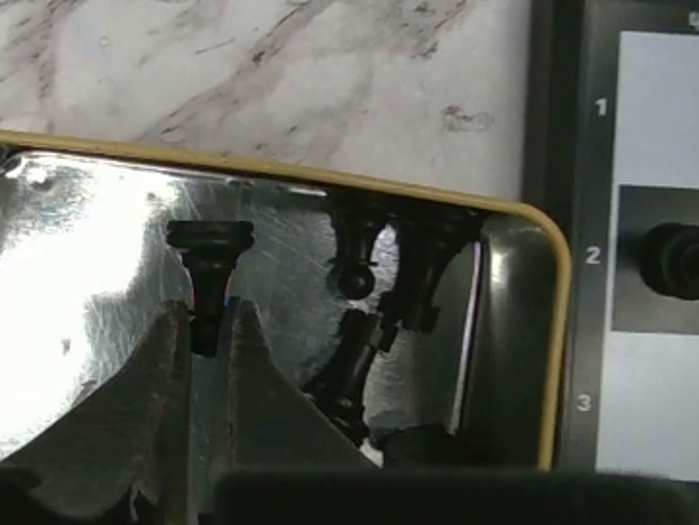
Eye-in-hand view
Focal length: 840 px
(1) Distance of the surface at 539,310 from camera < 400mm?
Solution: yes
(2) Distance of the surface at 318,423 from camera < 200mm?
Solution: yes
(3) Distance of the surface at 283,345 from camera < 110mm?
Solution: no
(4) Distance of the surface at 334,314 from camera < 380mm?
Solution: yes
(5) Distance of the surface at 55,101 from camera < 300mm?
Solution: yes
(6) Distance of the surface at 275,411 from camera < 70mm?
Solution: no
